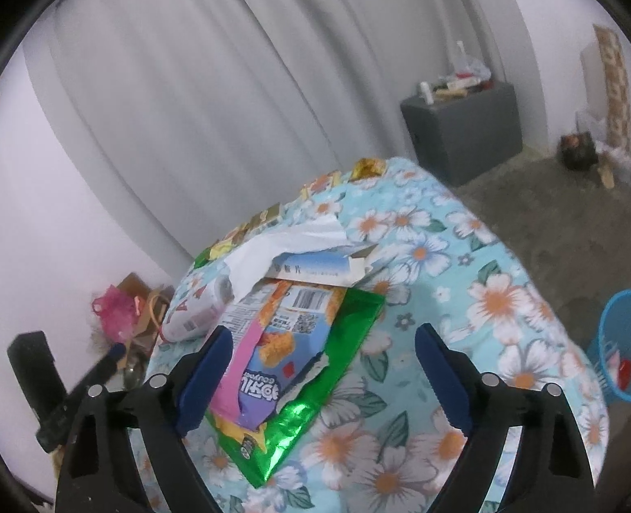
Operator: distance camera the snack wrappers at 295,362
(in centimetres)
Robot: Depth: 21.7 centimetres.
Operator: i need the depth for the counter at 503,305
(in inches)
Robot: 7.2 inches or so.
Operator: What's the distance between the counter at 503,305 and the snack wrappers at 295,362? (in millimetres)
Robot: Approximately 200 millimetres.
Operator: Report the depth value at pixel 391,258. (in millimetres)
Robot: Pixel 391,258 sits about 294 millimetres away.
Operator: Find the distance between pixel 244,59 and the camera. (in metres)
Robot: Roughly 0.795 metres from the viewpoint.
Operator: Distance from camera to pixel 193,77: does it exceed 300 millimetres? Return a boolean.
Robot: True
